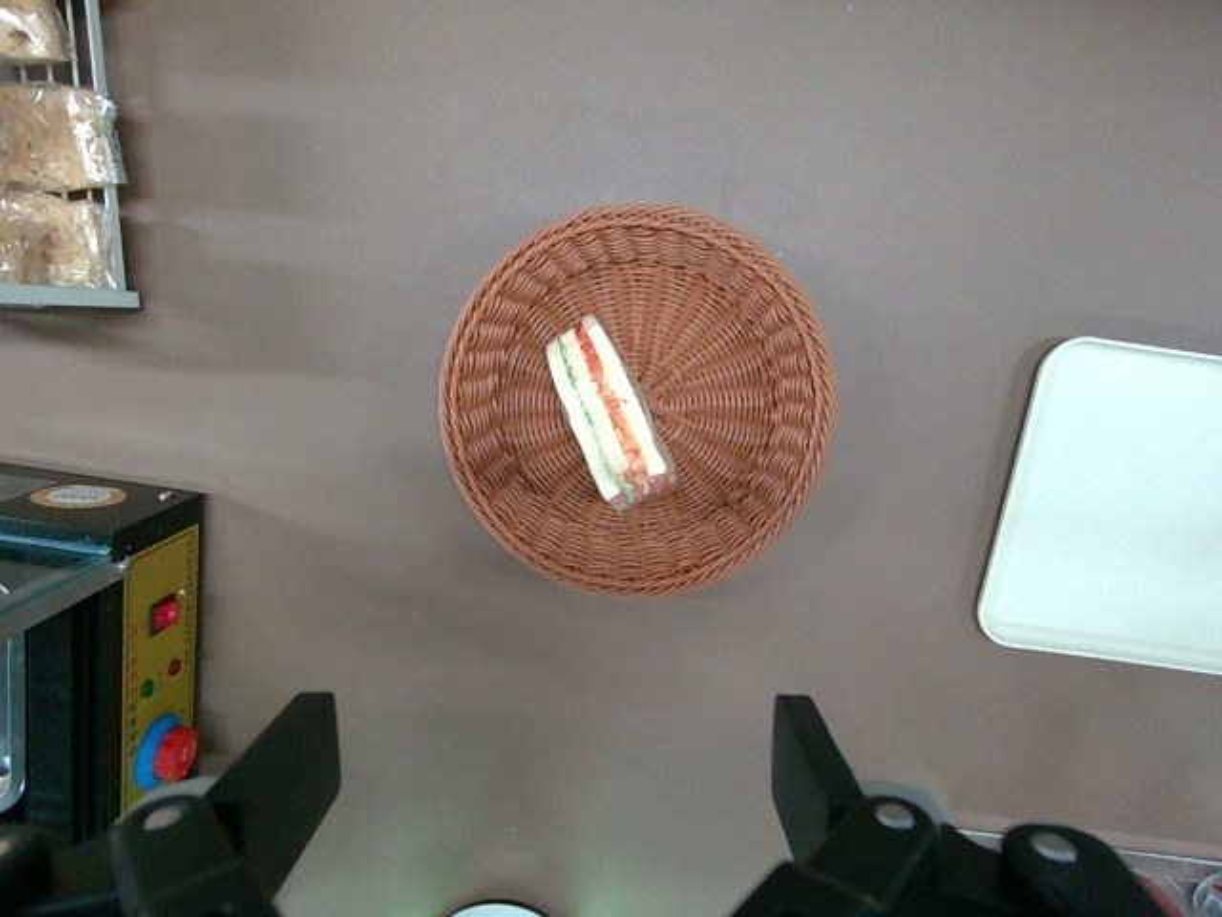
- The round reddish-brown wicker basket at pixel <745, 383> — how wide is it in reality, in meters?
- I'd say 0.293 m.
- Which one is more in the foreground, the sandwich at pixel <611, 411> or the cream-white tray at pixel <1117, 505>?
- The sandwich sits closer.
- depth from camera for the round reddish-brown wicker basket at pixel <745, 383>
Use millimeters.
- Approximately 587 mm.
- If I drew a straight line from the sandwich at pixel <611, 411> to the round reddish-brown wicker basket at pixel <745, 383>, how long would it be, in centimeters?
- Somewhere around 13.3 cm.
